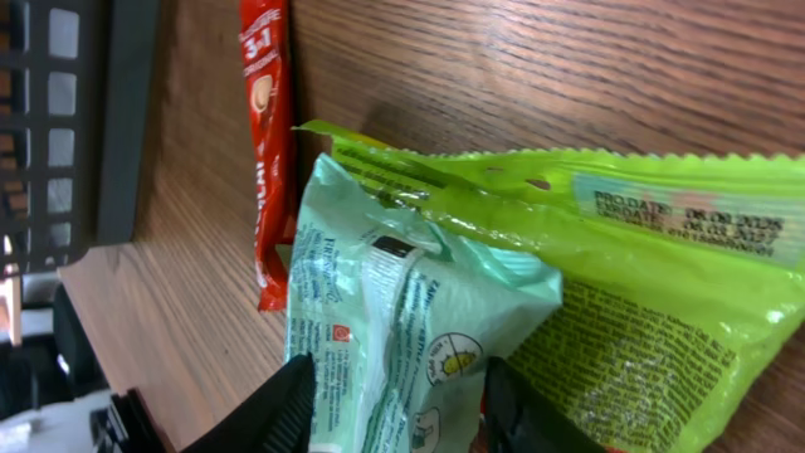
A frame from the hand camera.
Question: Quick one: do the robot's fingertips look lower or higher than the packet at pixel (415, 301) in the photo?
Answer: lower

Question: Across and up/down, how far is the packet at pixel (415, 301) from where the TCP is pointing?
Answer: 4 mm to the right and 21 mm up

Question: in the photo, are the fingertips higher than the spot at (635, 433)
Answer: yes

